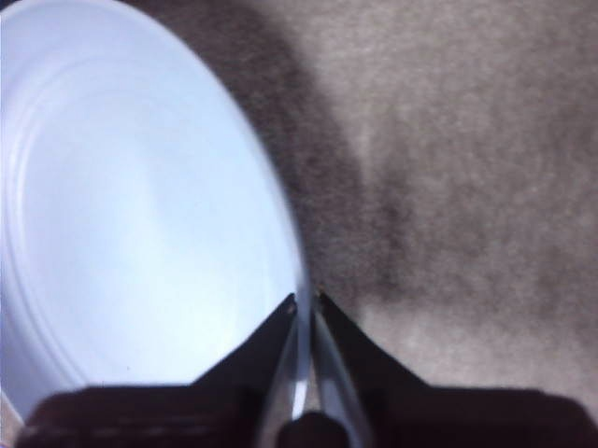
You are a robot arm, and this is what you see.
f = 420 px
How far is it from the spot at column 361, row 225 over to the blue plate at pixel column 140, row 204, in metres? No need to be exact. 0.09 metres
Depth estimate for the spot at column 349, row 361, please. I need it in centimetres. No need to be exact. 9 centimetres
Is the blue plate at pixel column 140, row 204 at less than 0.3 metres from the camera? yes
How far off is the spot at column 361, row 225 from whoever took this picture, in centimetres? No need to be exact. 13 centimetres
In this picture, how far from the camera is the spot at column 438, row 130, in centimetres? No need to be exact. 12 centimetres
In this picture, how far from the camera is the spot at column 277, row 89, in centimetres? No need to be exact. 14 centimetres
